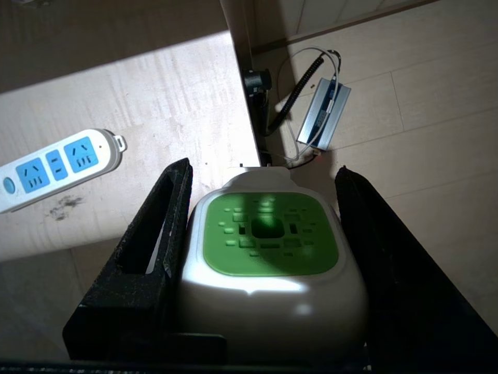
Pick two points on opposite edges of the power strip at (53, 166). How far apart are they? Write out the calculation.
Physical span: about 5.8 cm
Edge pixels: (45, 147), (63, 190)
Apparent span = sqrt((63 - 45)^2 + (190 - 147)^2) = 47 px
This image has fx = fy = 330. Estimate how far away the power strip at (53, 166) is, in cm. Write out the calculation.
Distance from the camera = focal length * physical span / apparent span = 330 * 5.8 / 47 = 40.7 cm
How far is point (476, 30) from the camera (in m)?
1.087
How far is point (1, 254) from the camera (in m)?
0.491
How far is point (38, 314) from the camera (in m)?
1.374
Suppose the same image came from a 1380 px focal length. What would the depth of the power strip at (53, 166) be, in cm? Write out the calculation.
Distance from the camera = focal length * physical span / apparent span = 1380 * 5.8 / 47 = 170.3 cm
